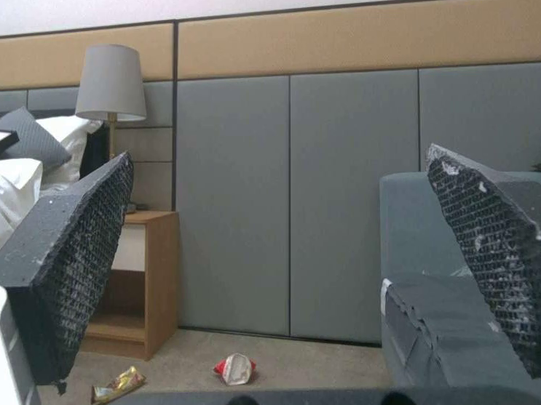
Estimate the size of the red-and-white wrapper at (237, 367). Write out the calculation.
True size ≈ 11.7 cm
Opposite edges: (223, 380), (248, 358)
Size in the image = √((248 − 223)² + (380 − 358)²) = 33 px
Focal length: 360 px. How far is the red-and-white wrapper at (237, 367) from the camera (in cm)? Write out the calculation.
Depth = focal length × true size / size in the image = 360 × 11.7 / 33 = 127.6 cm
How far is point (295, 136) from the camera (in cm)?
154.4
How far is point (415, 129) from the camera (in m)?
1.45
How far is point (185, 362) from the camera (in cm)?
131.5
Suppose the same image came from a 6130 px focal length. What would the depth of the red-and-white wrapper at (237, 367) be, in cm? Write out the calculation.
Depth = focal length × true size / size in the image = 6130 × 11.7 / 33 = 2173.4 cm
